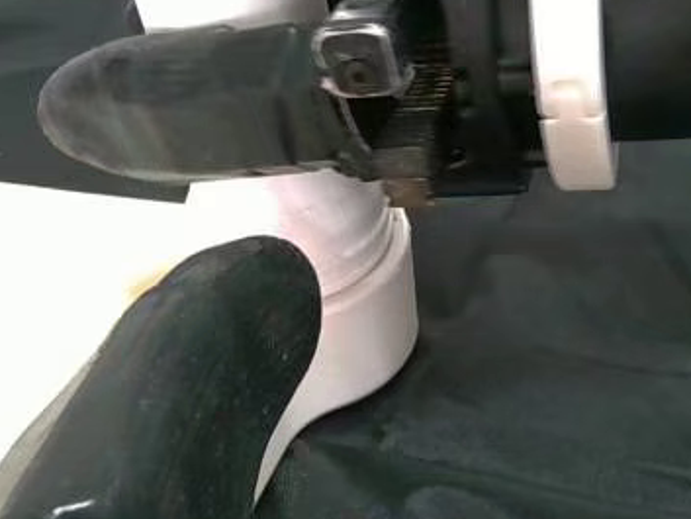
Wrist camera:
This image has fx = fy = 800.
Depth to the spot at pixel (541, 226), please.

27.0 cm

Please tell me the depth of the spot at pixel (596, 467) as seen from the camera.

20.2 cm

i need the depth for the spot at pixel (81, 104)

14.3 cm

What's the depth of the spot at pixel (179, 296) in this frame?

8.0 cm

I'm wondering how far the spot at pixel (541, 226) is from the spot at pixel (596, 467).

9.4 cm

